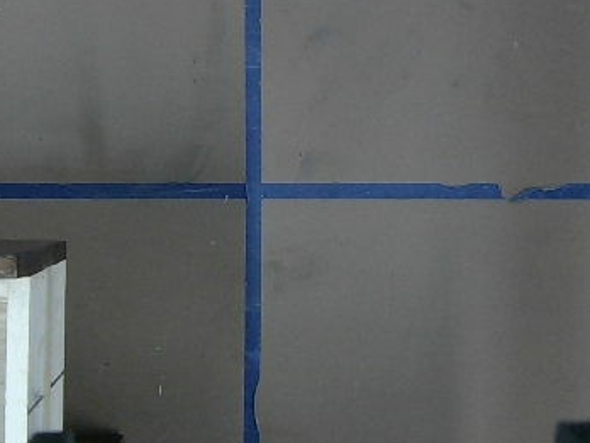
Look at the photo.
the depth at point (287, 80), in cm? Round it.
About 48 centimeters.
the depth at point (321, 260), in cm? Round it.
About 50 centimeters.
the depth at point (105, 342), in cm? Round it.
About 50 centimeters.
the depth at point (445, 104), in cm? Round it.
About 49 centimeters.
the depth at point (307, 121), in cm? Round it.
About 49 centimeters.
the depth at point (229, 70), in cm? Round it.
About 48 centimeters.
